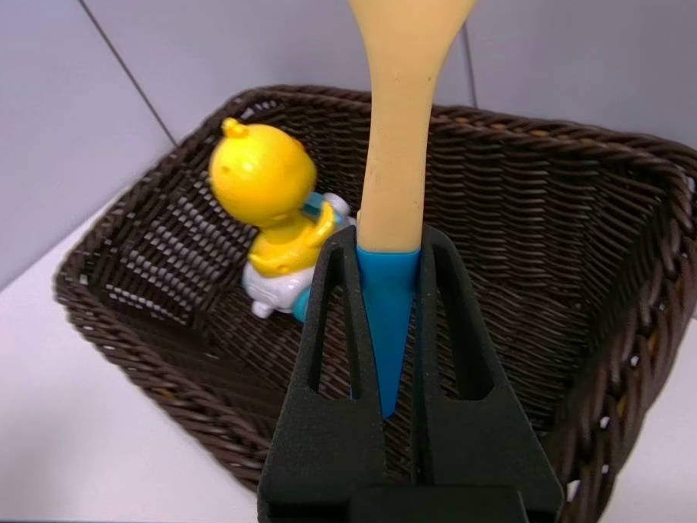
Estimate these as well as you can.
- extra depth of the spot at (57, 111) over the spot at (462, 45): 24cm
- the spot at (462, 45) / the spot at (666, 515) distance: 23cm
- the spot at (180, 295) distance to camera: 34cm
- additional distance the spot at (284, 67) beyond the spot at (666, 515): 13cm
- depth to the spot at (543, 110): 23cm
